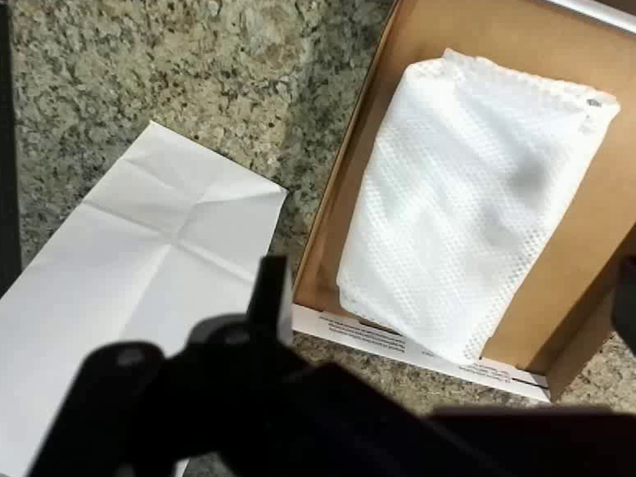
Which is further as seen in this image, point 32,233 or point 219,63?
point 32,233

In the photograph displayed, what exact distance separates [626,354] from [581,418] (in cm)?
66.7

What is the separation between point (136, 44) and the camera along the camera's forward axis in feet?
1.747

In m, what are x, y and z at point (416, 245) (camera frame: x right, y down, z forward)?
(0.095, 0.007, 0.577)

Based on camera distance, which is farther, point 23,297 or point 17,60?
point 17,60

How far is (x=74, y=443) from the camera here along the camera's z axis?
90mm

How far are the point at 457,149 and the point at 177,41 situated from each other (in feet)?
0.854

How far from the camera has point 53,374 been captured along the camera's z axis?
0.356 meters

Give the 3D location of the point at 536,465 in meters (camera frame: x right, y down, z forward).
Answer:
(0.031, 0.032, 0.084)

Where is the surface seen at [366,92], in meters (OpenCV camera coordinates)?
(0.042, -0.127, 0.516)

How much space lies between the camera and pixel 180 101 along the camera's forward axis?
55.9 cm

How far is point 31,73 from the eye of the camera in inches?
22.03

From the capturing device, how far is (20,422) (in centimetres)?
33.1

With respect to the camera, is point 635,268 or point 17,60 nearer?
point 635,268

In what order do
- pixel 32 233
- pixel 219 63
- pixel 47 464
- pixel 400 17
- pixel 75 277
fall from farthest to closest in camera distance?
pixel 32 233 → pixel 219 63 → pixel 400 17 → pixel 75 277 → pixel 47 464

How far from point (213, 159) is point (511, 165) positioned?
275mm

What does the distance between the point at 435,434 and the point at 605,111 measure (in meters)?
0.464

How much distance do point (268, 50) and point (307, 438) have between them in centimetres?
47.4

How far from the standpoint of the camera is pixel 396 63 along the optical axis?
0.506 meters

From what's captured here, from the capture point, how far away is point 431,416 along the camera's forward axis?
0.099m

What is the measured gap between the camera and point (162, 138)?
1.844 feet

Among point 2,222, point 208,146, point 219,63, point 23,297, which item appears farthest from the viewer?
point 2,222

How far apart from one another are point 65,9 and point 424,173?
1.117 feet
